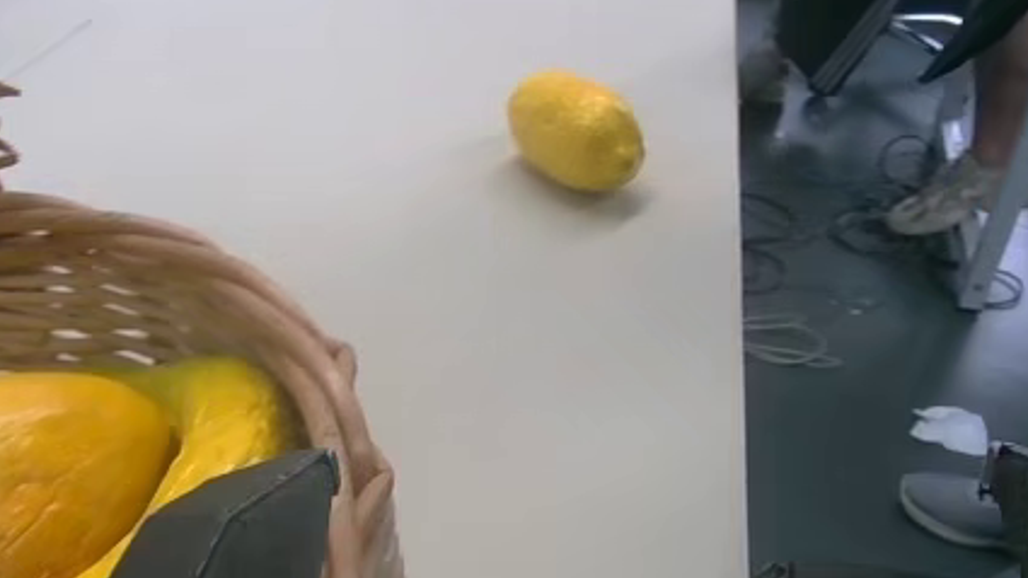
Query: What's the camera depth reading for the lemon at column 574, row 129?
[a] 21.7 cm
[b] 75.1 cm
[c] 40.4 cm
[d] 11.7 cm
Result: c
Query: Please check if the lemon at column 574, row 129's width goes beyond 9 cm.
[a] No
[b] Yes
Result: a
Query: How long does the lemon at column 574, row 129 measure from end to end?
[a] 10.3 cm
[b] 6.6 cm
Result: b
